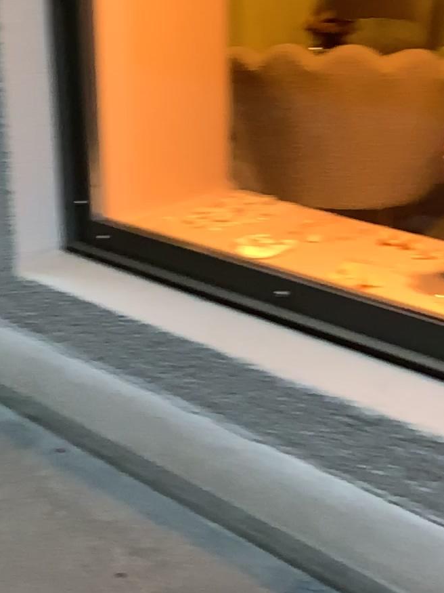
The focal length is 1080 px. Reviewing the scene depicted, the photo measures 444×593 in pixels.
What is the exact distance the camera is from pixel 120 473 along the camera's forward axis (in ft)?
7.47

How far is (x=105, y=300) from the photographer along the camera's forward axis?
7.35 ft

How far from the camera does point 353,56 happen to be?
3.21 m

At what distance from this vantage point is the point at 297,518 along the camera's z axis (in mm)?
1948

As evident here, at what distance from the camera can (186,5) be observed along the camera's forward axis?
8.24ft

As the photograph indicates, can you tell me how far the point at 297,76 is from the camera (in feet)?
10.7

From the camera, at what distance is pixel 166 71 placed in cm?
252

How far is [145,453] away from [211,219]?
22.9 inches

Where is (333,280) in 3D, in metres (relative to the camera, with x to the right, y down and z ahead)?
(0.21, -0.03, 2.03)

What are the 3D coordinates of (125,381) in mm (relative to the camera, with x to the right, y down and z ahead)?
(-198, 174, 2213)

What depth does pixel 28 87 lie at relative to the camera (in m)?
2.30

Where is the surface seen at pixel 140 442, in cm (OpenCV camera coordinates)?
(-17, 30, 221)

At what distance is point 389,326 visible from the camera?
1916mm
